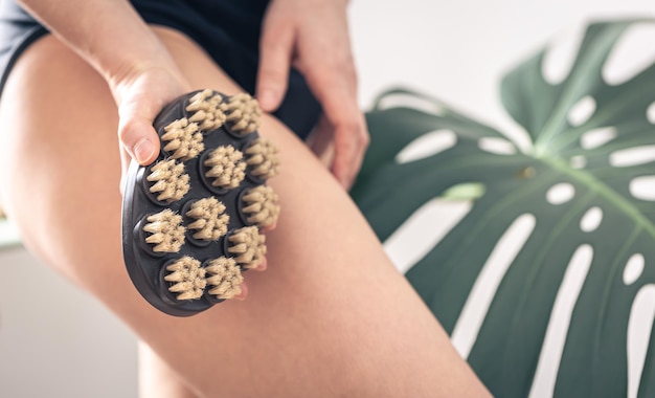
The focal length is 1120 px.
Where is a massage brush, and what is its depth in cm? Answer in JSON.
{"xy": [200, 203], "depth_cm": 62.2}
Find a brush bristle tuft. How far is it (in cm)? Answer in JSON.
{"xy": [225, 168], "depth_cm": 64.3}
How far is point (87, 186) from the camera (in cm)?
71.0
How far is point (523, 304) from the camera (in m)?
0.815
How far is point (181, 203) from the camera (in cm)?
61.9
